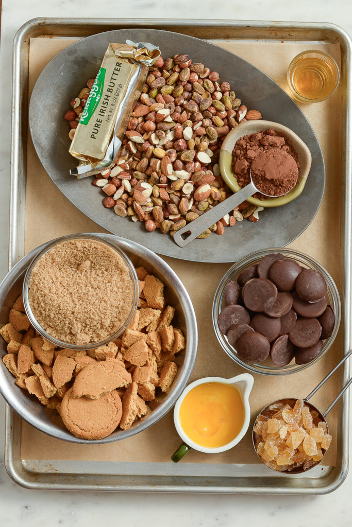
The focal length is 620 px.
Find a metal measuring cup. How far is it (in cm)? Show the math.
Pixel: (249, 188)
Endpoints: (177, 244), (295, 134)
Apparent size = √((295 - 177)² + (244 - 134)²) = 161 px
Real size ≈ 15.1 cm
Depth = focal length · real size / apparent size = 620 · 15.1 / 161 = 58.1 cm
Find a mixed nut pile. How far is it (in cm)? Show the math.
Pixel: (173, 148)
Endpoints: (159, 229), (188, 55)
Apparent size = √((188 - 159)² + (229 - 55)²) = 176 px
Real size ≈ 16.7 cm
Depth = focal length · real size / apparent size = 620 · 16.7 / 176 = 58.8 cm
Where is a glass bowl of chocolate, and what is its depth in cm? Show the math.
Pixel: (276, 312)
Endpoints: (220, 344), (332, 279)
Apparent size = √((332 - 220)² + (344 - 279)²) = 129 px
Real size ≈ 11.4 cm
Depth = focal length · real size / apparent size = 620 · 11.4 / 129 = 54.8 cm
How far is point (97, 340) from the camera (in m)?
0.522
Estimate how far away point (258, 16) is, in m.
0.609
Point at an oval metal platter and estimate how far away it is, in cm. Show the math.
Pixel: (244, 88)
Endpoints: (35, 86), (318, 206)
Apparent size = √((318 - 35)² + (206 - 86)²) = 307 px
Real size ≈ 28.9 cm
Depth = focal length · real size / apparent size = 620 · 28.9 / 307 = 58.4 cm
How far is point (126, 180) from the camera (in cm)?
58.5
